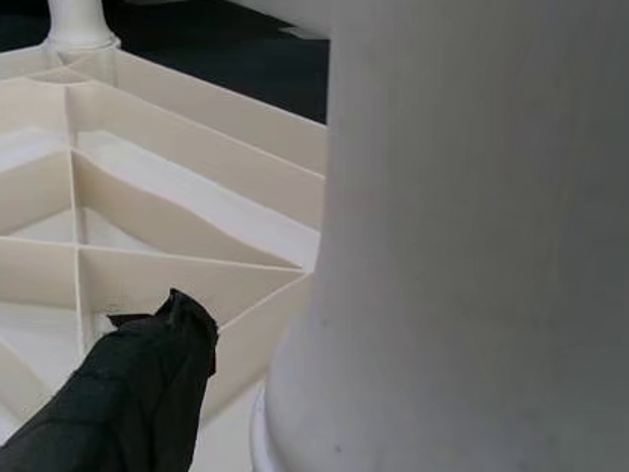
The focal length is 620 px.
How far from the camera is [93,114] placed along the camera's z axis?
41.6 centimetres

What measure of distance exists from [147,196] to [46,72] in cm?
17.6

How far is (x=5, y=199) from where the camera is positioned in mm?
312

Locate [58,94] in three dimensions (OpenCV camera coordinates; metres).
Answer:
(-0.166, -0.091, 0.417)

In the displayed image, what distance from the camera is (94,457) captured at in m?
0.06

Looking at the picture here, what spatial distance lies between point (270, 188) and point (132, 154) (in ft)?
0.33

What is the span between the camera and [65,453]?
62 mm

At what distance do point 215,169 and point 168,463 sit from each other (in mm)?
295

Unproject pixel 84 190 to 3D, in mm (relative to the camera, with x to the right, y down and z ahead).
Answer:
(-120, -23, 332)

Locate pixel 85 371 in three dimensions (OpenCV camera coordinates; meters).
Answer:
(-0.027, 0.016, 0.075)

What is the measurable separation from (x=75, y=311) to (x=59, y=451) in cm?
20.8

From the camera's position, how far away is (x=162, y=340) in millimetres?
84

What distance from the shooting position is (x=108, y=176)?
32.4 centimetres

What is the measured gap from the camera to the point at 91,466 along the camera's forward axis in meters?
0.06

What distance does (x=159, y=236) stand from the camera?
31.0 cm

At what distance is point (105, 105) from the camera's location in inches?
16.38

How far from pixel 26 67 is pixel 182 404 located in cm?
42.5

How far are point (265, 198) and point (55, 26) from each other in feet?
0.78
